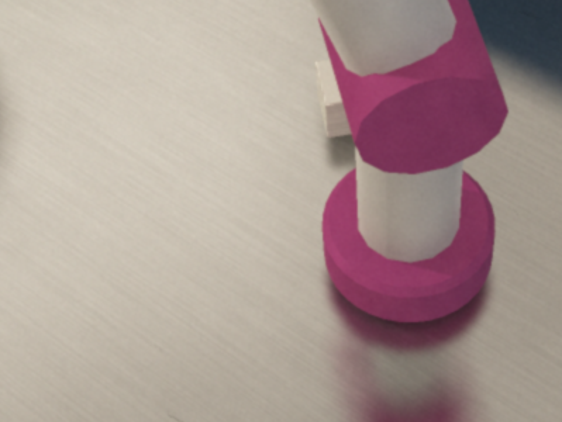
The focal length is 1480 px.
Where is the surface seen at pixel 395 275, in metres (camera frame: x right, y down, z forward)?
(0.061, 0.034, 0.800)

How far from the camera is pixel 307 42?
0.938 meters

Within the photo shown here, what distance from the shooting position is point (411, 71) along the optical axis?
658 mm

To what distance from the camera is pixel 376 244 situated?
802 millimetres

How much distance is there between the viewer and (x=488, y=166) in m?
0.877

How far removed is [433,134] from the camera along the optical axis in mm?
689

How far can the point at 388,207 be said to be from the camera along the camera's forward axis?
2.506 ft

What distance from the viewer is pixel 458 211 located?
797 mm

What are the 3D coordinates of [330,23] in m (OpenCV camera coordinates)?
(0.022, -0.082, 0.644)

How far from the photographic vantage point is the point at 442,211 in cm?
77.4

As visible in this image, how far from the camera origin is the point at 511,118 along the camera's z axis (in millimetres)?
895
